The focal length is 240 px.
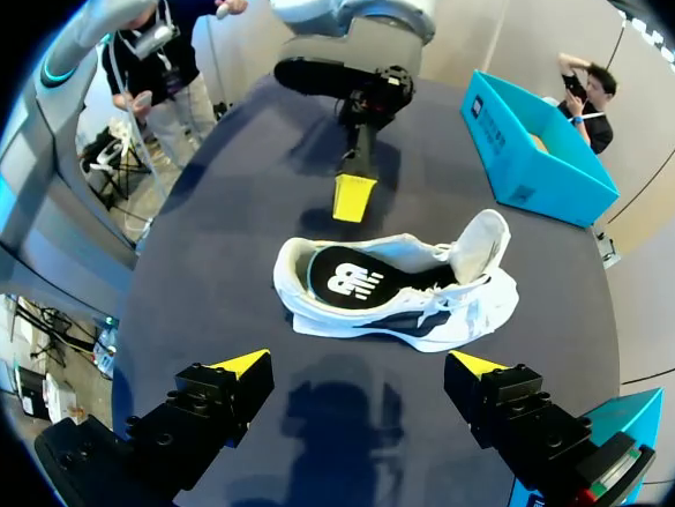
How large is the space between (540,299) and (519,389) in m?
0.346

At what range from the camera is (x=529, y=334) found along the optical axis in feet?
0.850

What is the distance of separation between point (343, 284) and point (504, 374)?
6.60 inches

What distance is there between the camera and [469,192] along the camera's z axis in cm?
38.2

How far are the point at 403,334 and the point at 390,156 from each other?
1.060 feet

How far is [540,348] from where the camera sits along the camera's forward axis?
0.809 ft

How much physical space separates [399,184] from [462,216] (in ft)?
0.384

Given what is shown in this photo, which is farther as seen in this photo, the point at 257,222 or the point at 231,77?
the point at 231,77

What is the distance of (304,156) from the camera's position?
0.427 m

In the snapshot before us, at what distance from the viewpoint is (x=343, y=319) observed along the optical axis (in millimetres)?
209

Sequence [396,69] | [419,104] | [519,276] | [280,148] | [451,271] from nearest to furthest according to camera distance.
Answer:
[396,69] → [451,271] → [519,276] → [280,148] → [419,104]

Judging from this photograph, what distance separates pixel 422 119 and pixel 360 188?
463 mm

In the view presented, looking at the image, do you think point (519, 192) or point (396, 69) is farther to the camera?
point (519, 192)

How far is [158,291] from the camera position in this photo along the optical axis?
30.6cm

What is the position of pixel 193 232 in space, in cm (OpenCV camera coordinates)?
(-24.1, -3.7, 35.4)

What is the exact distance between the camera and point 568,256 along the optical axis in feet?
1.039

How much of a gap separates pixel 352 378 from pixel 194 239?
0.315 meters

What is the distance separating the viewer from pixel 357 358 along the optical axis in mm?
263

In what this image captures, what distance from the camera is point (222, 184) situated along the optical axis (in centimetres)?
40.3

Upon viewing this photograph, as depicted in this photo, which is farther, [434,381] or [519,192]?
[519,192]

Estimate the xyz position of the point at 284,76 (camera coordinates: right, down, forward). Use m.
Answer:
(-0.045, -0.140, 0.152)

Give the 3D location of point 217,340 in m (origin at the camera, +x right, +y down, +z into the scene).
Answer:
(-0.158, 0.109, 0.274)

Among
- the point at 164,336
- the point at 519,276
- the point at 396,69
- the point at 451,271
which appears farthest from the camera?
the point at 519,276
